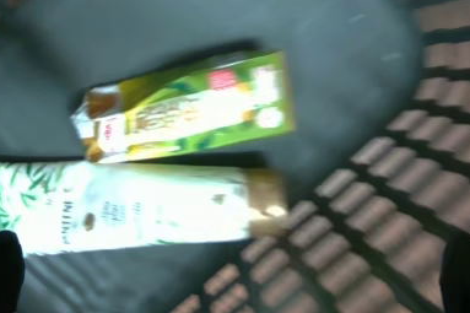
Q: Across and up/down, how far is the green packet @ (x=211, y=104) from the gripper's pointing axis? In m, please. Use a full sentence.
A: Aligning the claw with the green packet @ (x=211, y=104) in the gripper frame takes 0.008 m left and 0.034 m down.
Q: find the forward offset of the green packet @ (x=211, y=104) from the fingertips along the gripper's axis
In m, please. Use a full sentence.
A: To be level with the green packet @ (x=211, y=104), the gripper must still advance 0.156 m.
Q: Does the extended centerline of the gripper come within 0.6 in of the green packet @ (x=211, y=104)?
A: No.
